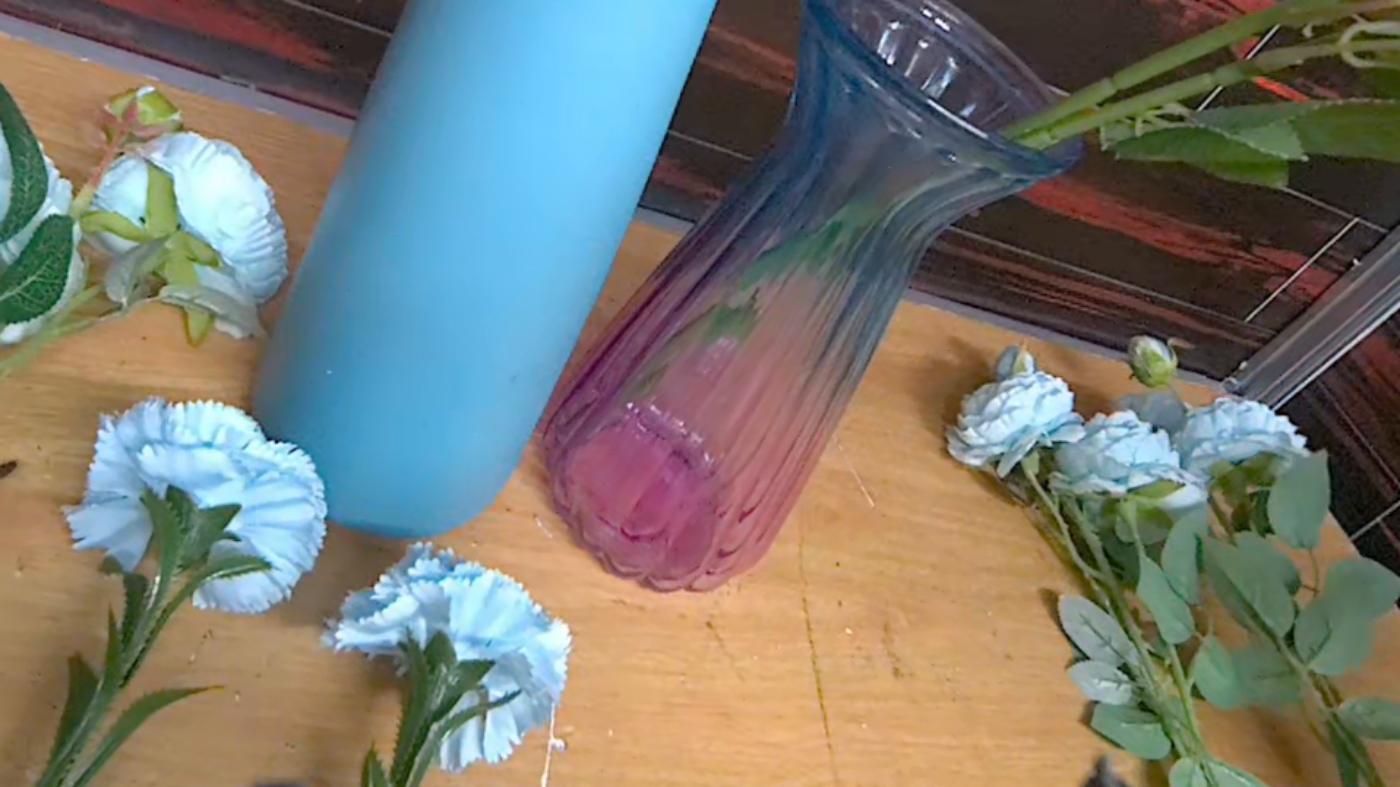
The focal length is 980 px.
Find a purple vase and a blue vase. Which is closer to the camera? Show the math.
Purple vase: at (705, 394), depth ≈ 33.9 cm
Blue vase: at (550, 34), depth ≈ 24.4 cm
Compare the depths: 24.4 < 33.9
Closer: blue vase
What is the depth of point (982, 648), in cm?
45.5
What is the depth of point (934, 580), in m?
0.470
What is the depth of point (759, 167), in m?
0.321
